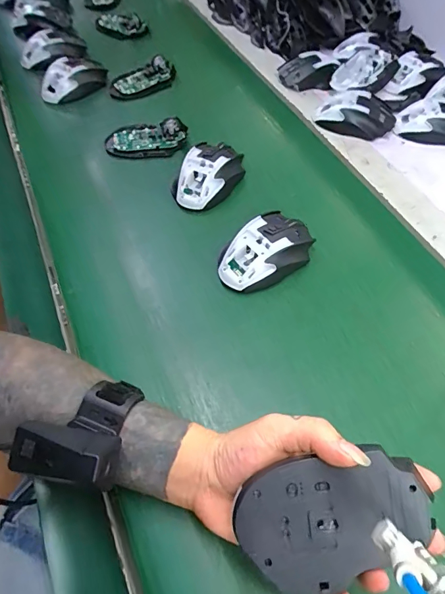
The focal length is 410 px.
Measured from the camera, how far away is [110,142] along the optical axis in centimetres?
57.5

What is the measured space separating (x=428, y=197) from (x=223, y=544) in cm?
46.1

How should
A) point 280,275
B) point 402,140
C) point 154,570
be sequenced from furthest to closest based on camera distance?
point 402,140 > point 280,275 > point 154,570

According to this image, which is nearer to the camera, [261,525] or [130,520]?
[261,525]

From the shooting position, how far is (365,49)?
0.68m

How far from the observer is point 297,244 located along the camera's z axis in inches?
17.34

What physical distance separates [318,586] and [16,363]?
251 mm

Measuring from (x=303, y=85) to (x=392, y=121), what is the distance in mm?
159

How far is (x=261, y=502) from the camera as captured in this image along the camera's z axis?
0.24 meters

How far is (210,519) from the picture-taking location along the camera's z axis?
275mm

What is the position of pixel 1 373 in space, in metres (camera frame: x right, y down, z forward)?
(-0.165, 0.057, 0.304)

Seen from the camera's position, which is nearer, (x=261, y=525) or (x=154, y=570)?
(x=261, y=525)

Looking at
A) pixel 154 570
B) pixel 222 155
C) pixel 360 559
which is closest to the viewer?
pixel 360 559

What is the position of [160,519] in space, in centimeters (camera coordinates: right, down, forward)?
(-4.7, 16.8, 30.7)

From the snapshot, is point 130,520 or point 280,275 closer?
point 130,520

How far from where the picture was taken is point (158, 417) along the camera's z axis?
0.979 ft

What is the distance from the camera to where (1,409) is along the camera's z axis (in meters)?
0.30

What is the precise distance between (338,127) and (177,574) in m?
0.57

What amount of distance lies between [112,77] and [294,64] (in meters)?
0.29

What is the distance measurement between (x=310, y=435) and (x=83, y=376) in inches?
7.11

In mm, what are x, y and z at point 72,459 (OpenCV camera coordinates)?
(-91, 99, 248)

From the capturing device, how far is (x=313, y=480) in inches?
9.57

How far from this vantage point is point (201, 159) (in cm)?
51.1
